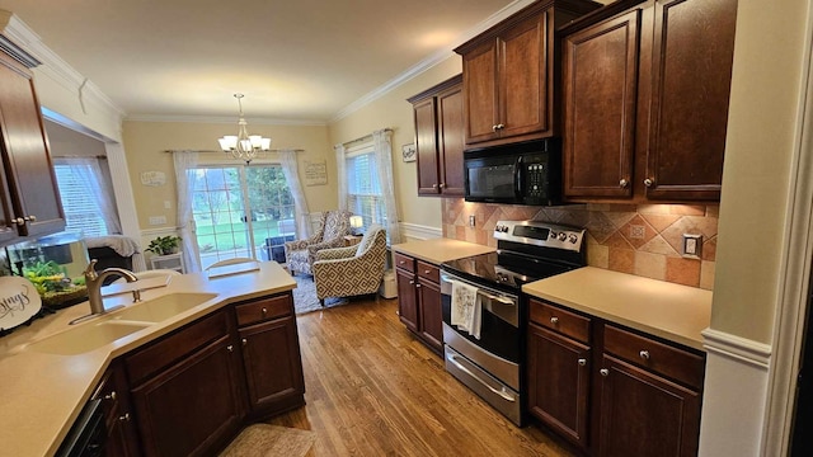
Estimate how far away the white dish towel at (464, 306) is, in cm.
230.1
